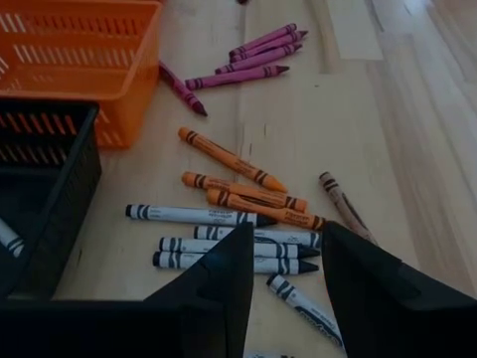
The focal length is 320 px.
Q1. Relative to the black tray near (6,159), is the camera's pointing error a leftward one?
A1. no

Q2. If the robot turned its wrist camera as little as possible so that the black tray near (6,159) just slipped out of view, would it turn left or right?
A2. right

